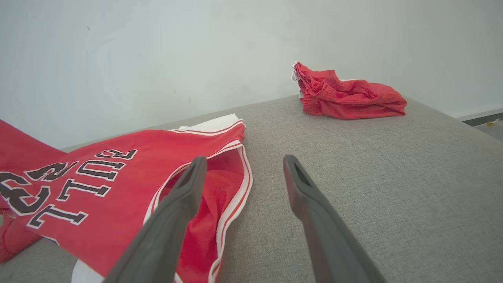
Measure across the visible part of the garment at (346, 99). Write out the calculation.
True size ≈ 6.0 cm
Edges: (342, 118), (351, 80)
Size in pixels = √((351 − 342)² + (118 − 80)²) = 39 px
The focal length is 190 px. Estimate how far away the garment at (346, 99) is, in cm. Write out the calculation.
Depth = focal length × true size ÷ size in pixels = 190 × 6.0 ÷ 39 = 29.2 cm
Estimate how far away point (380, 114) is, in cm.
29.1
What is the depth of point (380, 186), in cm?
19.1
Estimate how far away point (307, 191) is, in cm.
8.3
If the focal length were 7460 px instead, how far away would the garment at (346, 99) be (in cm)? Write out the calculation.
Depth = focal length × true size ÷ size in pixels = 7460 × 6.0 ÷ 39 = 1147.7 cm
